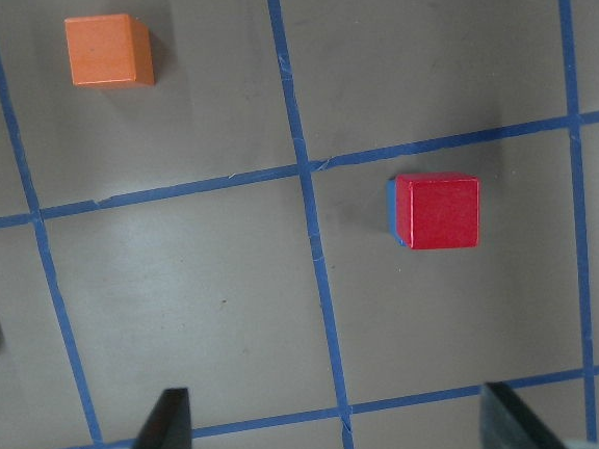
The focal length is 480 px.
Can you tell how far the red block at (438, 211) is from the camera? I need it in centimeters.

33.3

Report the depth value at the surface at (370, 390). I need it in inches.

18.3

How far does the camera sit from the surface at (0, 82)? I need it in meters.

0.411

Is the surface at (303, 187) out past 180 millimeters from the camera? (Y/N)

Y

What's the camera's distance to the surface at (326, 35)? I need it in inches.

15.8

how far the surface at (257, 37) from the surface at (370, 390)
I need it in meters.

0.339

